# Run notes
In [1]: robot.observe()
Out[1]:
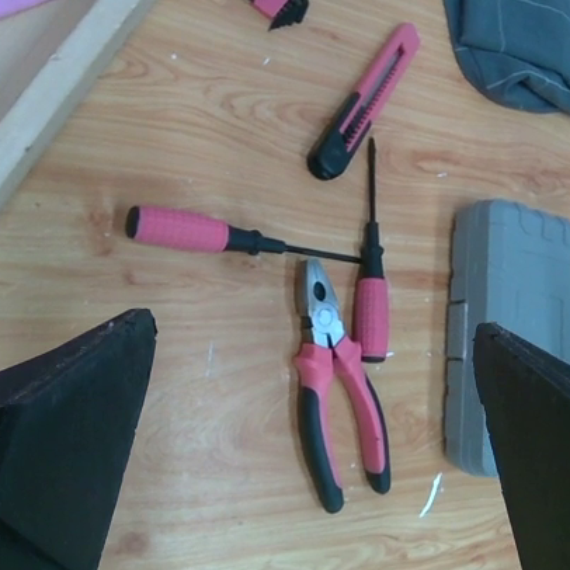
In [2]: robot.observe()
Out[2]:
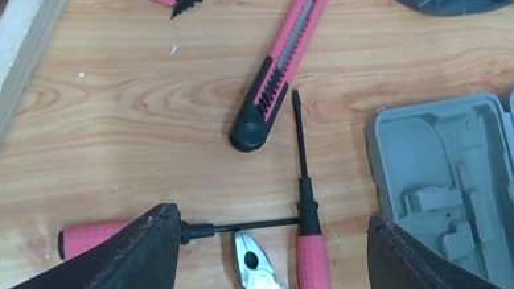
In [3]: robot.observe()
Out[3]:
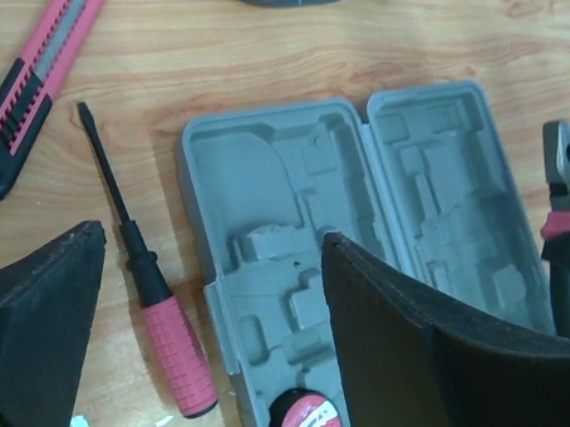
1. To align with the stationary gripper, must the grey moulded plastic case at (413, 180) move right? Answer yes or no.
no
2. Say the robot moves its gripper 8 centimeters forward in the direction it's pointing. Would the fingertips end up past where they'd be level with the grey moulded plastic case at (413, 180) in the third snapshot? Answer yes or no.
no
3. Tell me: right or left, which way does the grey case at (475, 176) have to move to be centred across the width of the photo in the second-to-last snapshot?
left
